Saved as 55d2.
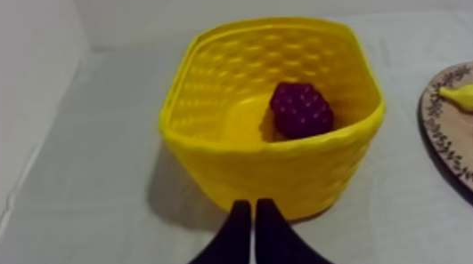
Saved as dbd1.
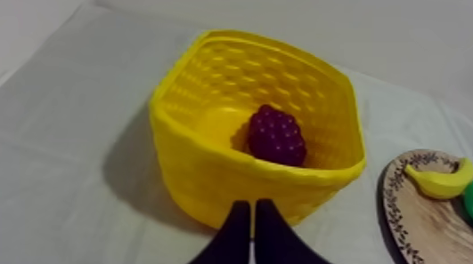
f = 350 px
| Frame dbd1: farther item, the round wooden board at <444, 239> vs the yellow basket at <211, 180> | the round wooden board |
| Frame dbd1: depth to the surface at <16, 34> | 0.424m |
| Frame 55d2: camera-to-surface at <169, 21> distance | 0.670m |
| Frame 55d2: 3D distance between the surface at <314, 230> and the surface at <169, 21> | 0.523m |
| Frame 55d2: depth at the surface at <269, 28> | 0.421m |
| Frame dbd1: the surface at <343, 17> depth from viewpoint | 0.639m |
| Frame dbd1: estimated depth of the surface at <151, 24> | 0.643m |
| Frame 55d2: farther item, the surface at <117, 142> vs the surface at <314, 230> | the surface at <117, 142> |
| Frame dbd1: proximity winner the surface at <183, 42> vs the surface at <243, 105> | the surface at <243, 105> |
